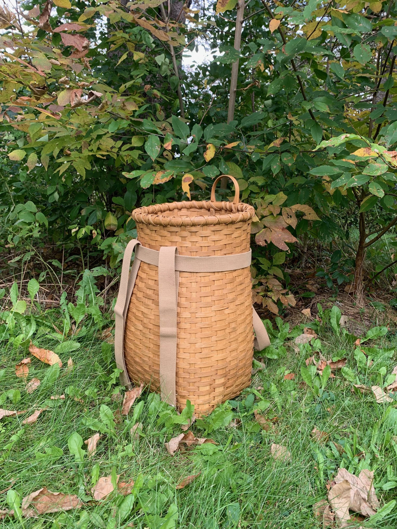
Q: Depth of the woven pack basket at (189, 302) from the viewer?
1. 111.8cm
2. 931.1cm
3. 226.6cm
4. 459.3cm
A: 1. 111.8cm
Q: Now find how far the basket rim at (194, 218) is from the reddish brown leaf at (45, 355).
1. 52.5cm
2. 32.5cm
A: 1. 52.5cm
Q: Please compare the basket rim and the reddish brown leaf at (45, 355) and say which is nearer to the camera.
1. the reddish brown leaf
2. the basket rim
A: 2. the basket rim
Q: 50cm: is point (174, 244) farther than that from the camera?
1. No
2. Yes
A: 2. Yes
